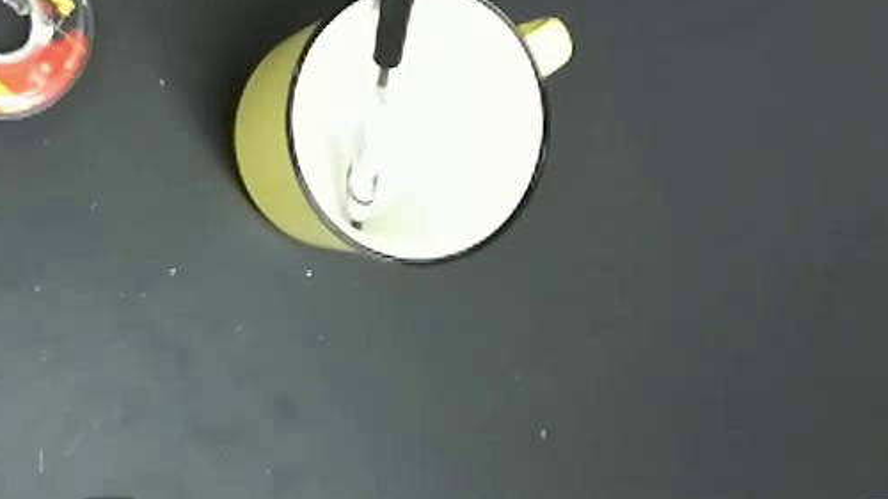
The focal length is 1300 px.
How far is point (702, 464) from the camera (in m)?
0.60
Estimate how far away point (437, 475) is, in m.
0.56
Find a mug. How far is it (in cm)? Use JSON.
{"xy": [446, 130], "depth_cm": 45.0}
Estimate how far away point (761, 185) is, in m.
0.59
